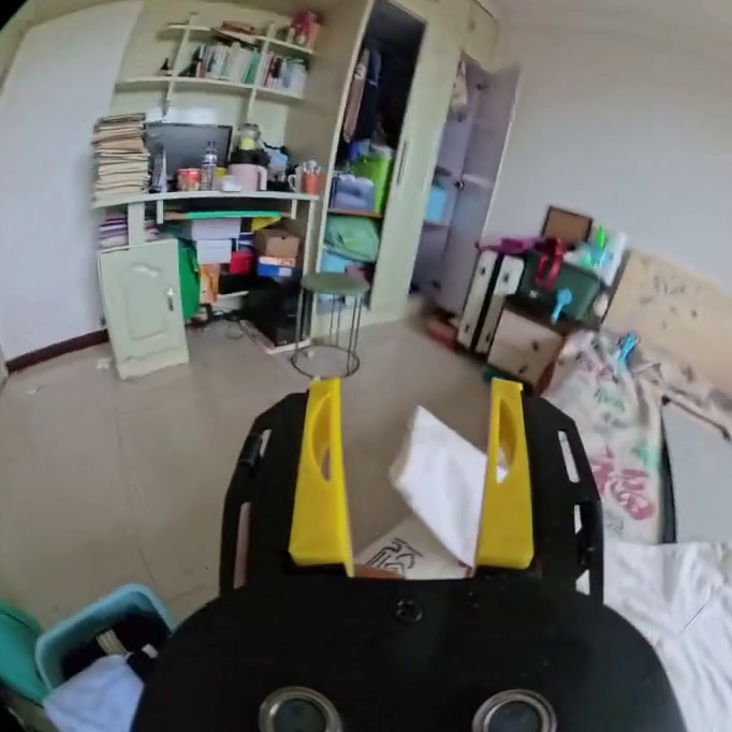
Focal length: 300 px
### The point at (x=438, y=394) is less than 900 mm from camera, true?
No

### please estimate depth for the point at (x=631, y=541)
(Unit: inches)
~16.7 in

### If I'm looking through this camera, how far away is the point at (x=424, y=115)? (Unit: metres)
~1.657 m

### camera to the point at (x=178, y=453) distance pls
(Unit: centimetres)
~114.9 cm

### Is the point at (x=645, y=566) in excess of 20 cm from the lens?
Yes

